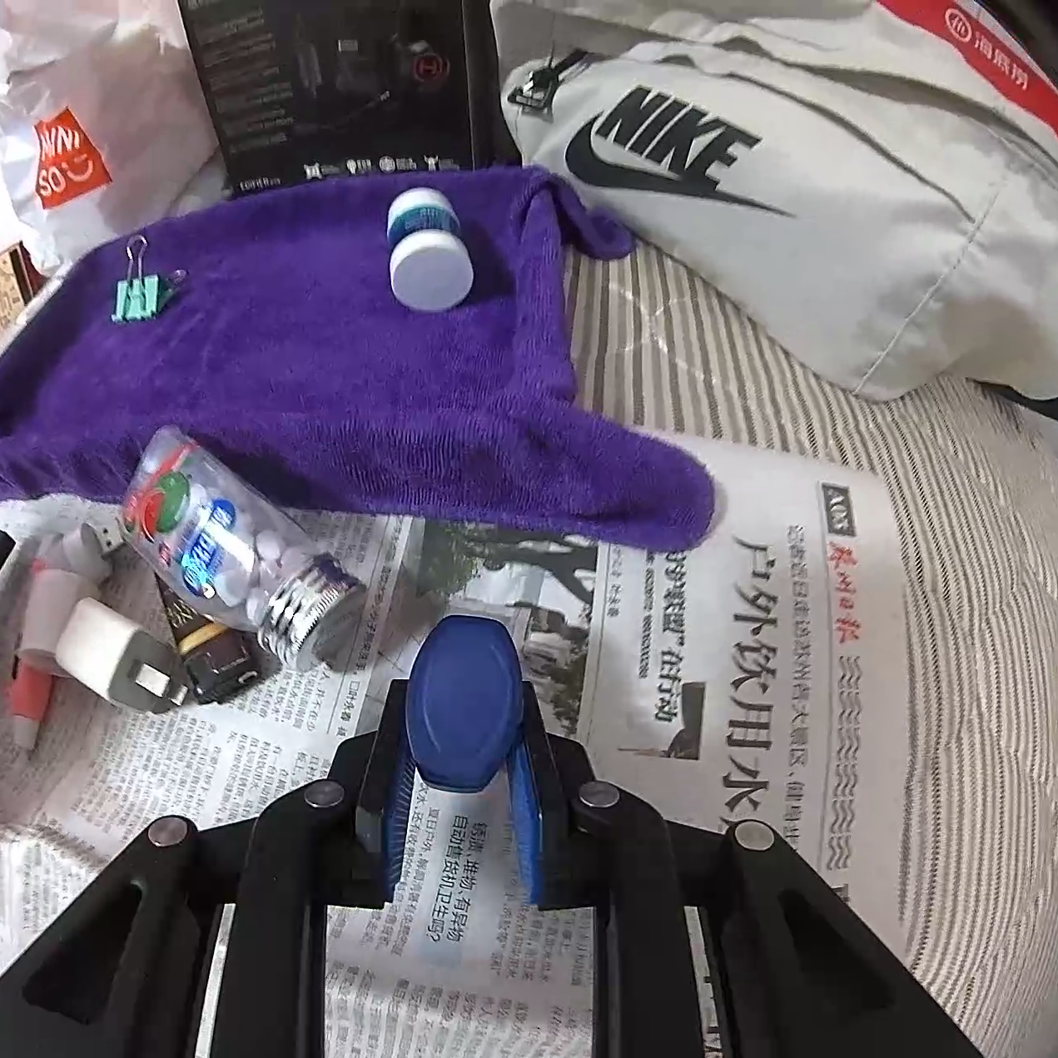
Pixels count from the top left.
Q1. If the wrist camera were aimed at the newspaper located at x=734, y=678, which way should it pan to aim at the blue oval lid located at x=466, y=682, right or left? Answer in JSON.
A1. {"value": "left"}

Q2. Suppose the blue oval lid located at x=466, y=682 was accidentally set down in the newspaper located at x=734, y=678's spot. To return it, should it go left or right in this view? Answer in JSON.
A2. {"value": "left"}

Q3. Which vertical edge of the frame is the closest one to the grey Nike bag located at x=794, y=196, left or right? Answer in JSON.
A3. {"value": "right"}

